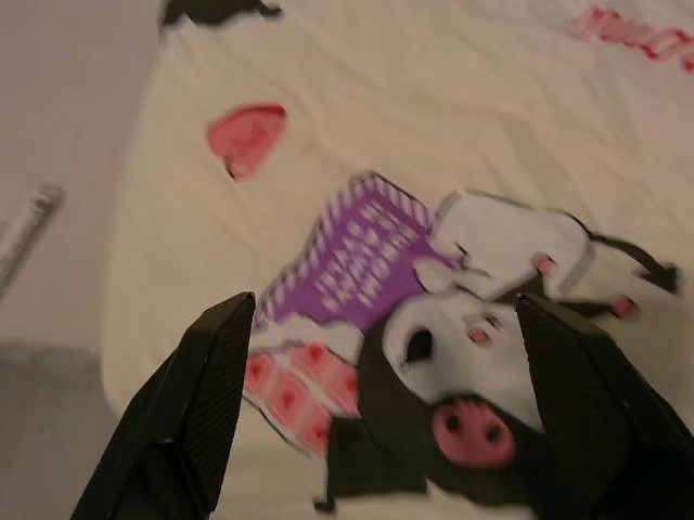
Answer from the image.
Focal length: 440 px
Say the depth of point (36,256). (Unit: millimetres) Approximately 495 millimetres
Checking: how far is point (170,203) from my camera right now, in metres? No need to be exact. Approximately 0.34 metres
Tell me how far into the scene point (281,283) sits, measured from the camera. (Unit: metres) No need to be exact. Approximately 0.26 metres
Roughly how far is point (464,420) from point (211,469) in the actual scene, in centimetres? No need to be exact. Approximately 13 centimetres
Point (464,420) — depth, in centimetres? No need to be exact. Approximately 18 centimetres
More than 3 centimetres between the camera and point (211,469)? Yes
